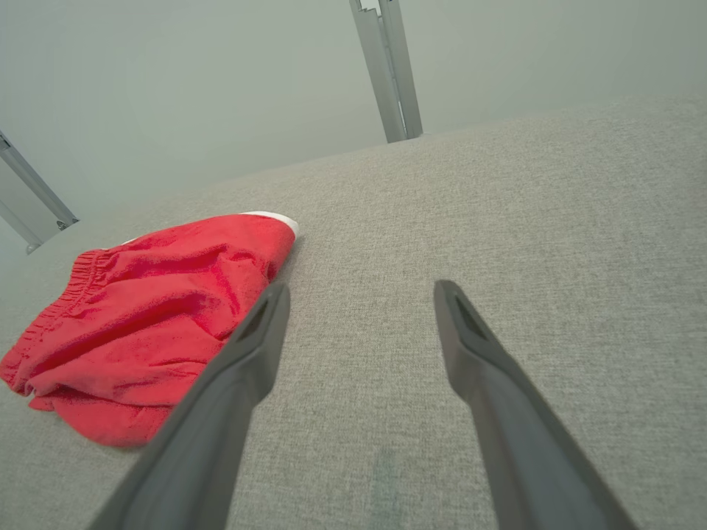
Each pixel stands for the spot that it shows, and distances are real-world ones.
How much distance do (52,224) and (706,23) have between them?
1.423 m

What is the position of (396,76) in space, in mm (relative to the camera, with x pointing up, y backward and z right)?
(320, -608, 73)

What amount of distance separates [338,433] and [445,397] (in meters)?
0.052

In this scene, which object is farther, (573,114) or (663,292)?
(573,114)

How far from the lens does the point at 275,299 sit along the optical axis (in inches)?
3.94

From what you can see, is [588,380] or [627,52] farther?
[627,52]

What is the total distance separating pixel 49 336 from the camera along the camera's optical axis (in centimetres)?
21.4

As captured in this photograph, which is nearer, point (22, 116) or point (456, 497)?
point (456, 497)

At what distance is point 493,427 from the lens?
0.228 feet

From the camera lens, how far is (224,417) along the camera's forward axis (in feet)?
0.230

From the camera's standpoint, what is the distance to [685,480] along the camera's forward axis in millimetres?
119

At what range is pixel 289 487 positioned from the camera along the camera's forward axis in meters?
0.155

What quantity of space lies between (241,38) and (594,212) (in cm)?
62.2

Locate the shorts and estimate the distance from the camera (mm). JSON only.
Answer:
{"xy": [150, 316], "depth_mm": 213}

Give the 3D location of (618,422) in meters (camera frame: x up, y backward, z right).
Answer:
(-0.061, -0.137, 0.102)

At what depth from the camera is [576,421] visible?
0.142 meters

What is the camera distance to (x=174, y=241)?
0.263 meters

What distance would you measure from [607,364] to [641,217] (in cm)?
10.1
